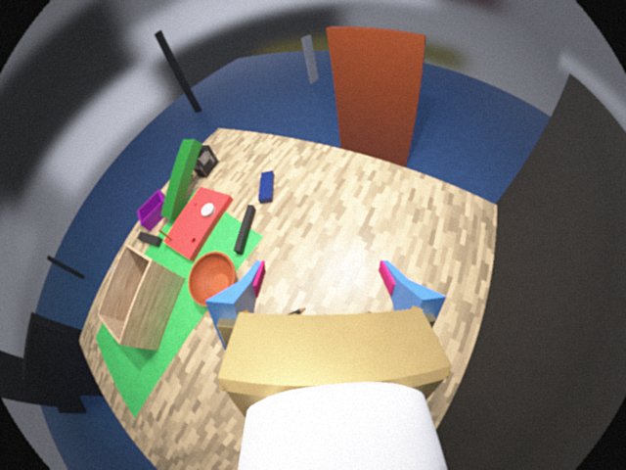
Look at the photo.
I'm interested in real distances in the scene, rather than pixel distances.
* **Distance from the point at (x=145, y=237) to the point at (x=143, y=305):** 11 inches
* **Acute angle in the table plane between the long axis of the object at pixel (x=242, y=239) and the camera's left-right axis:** 82°
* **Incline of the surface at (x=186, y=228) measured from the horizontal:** 0°
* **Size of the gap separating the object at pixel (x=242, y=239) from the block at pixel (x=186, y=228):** 3 inches
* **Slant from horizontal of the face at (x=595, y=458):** 90°
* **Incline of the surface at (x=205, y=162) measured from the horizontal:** 90°
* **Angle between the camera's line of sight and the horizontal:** 60°
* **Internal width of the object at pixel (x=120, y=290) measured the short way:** 5 inches
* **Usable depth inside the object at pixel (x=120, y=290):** 4 inches
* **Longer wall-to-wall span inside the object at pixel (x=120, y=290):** 7 inches
